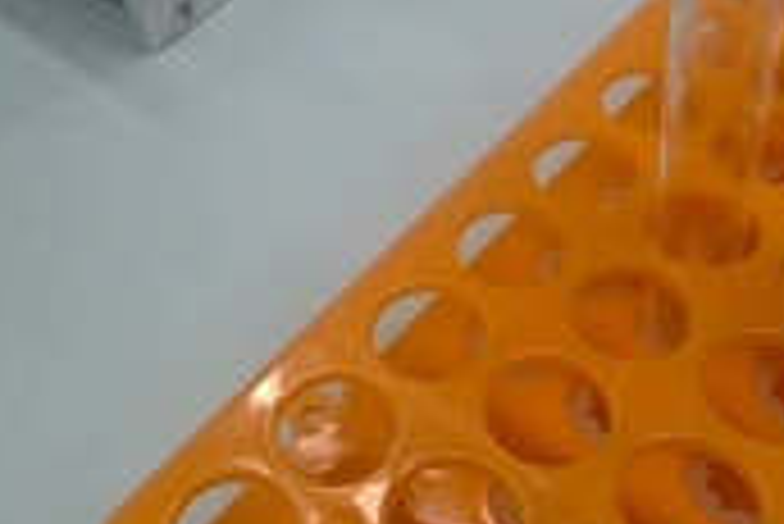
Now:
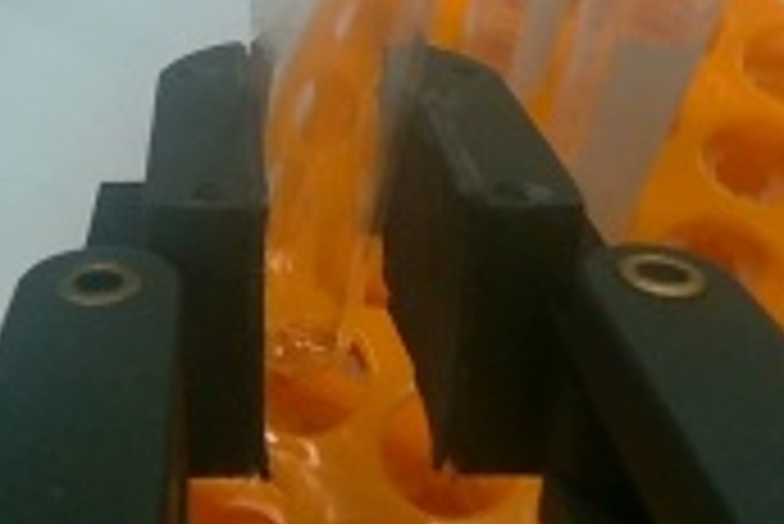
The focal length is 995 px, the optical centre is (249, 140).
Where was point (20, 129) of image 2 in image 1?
[398, 90]
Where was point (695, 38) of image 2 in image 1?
out of view
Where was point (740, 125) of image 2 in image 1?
out of view
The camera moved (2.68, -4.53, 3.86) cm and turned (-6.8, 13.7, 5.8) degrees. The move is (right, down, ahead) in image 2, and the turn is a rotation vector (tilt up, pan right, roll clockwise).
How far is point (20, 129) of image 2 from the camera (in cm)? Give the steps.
Match in image 1: (398, 90)
Lens distortion: small
Corrected for the turn = (398, 90) rotated by (6.8, -13.7, -5.8) degrees = (147, -32)
Disparity in y = -32 − 129 = -161 px
Pixels from centre = -32 − 140 = -172 px
Depth = (focal length × move down − pixels from centre × move ahead) / disparity = (995 × (-4.53) − (-172) × 3.86) / (-161) = (-4507.35 − (-663.92)) / (-161) = -3843.43 / (-161) = 23.9 cm
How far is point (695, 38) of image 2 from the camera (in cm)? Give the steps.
Match in image 1: out of view, so can't triangulate
Estimated depth ≈ 11.7 cm
